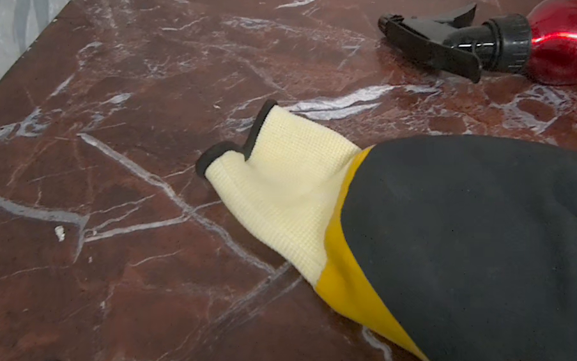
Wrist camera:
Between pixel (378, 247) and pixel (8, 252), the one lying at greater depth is pixel (8, 252).
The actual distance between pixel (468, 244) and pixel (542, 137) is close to 11.0 cm.
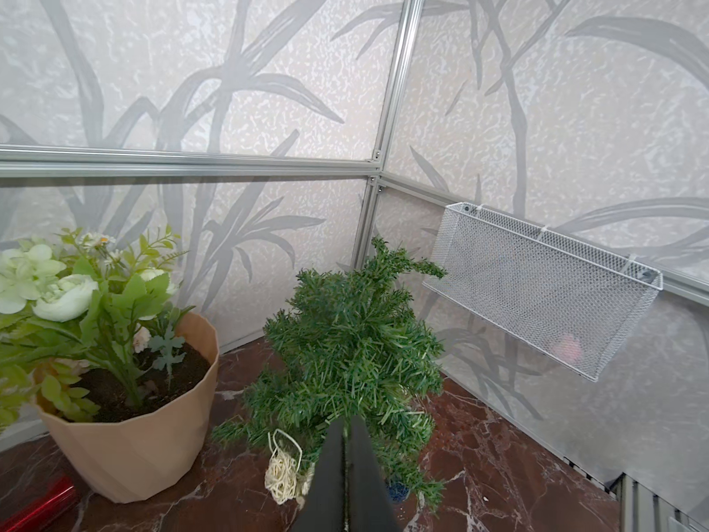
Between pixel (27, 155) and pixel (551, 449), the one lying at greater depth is pixel (551, 449).
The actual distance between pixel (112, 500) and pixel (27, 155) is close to 41.5 cm.
